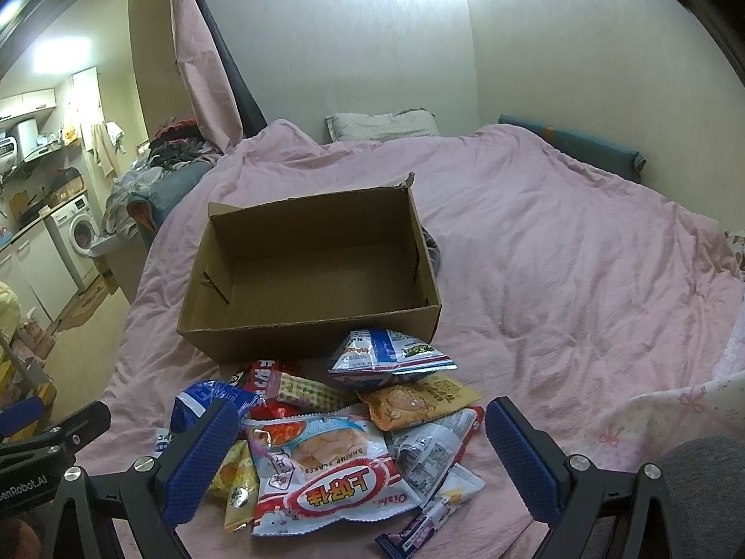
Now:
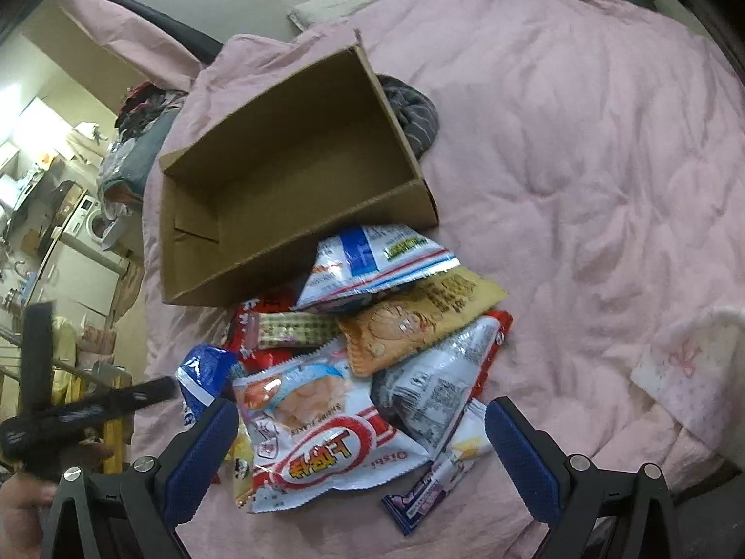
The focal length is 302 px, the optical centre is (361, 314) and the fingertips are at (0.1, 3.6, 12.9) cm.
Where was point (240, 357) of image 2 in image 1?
[252, 403]
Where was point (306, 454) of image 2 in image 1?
[326, 485]
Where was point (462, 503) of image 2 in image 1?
[446, 541]
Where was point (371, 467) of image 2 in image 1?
[377, 505]
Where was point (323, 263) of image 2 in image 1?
[354, 346]
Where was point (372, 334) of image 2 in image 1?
[390, 404]
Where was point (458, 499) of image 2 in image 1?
[443, 538]
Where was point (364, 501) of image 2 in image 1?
[352, 543]
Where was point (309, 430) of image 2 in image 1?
[327, 468]
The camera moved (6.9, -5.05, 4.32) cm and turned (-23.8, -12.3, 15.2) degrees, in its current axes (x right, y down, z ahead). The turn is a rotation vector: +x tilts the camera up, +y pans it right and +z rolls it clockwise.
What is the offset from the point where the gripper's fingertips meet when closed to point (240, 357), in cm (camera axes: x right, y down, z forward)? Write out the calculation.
Match in image 1: (252, 403)
Lens distortion: small
Corrected for the turn = (252, 403) rotated by (23.8, 12.3, -15.2) degrees = (333, 290)
Shift in x = 333 - 240 = 93 px
Pixels from centre = 333 - 361 = -28 px
Depth = (focal length × move right - pixels from centre × move ahead) / shift = (302 × 6.9 - (-28) × 4.32) / 93 = (2083.8 - (-120.96)) / 93 = 2204.76 / 93 = 23.7 cm
Right of the camera ≈ -10.1 cm
Down from the camera ≈ 3.6 cm
From the fingertips = (right, down, depth) - fingertips = (-10.1, 3.6, 23.7) - (0.1, 3.6, 12.9) = (-10.2, 0.0, 10.8) cm
Between the fingers? no
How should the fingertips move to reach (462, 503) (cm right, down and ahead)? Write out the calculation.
Match in image 1: (446, 541)
Lens distortion: too large to triangulate
Depth ≈ 14.2 cm
Right of the camera ≈ 5.9 cm
Down from the camera ≈ 10.9 cm
From the fingertips = (right, down, depth) - fingertips = (5.9, 10.9, 14.2) - (0.1, 3.6, 12.9) = (5.8, 7.3, 1.3) cm
Between the fingers? no
